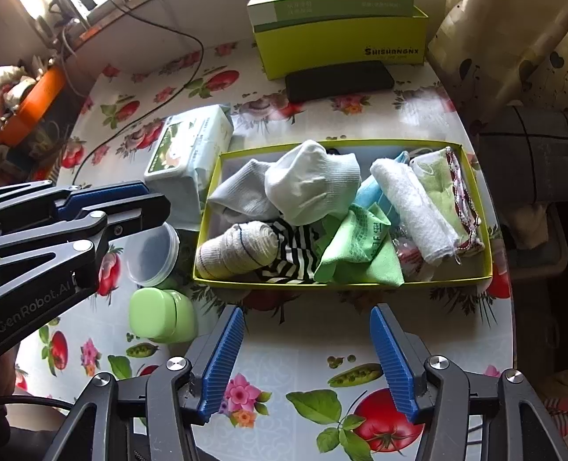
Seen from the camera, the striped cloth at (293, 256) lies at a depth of 9.5 inches.
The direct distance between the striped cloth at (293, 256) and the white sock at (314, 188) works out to 2.5 inches.
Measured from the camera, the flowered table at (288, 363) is 9.1 inches away.
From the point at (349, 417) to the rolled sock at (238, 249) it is 7.2 inches.
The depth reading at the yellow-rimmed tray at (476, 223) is 7.7 inches.
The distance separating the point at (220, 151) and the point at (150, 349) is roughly 10.1 inches.
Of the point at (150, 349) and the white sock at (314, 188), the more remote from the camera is the point at (150, 349).
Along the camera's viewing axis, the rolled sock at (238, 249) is 9.1 inches out.
